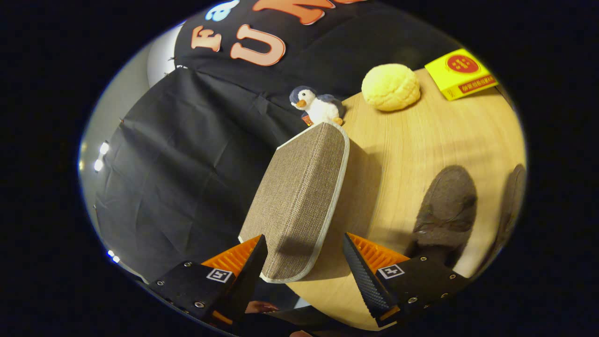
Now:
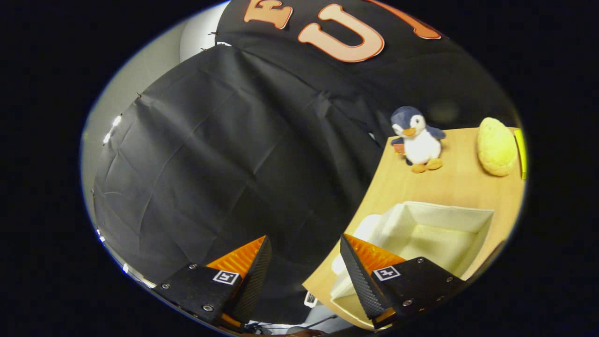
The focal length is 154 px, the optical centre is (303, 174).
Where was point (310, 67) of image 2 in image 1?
[247, 76]
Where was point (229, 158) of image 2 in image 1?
[195, 157]
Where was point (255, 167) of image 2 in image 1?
[214, 162]
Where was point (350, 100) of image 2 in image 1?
[283, 95]
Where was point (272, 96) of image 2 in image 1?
[221, 105]
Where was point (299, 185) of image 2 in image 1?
[252, 171]
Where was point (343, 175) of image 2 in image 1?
hidden
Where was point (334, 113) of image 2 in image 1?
[272, 108]
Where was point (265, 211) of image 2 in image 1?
[227, 195]
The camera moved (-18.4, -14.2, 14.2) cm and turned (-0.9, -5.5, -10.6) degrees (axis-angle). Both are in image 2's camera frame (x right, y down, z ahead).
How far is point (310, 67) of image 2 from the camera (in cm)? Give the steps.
Same point in image 1: (247, 76)
Lens distortion: too large to triangulate
Depth by eye ~ 59.2 cm
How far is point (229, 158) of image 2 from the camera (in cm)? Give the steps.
Same point in image 1: (195, 157)
Lens distortion: too large to triangulate
Depth by eye ~ 59.6 cm
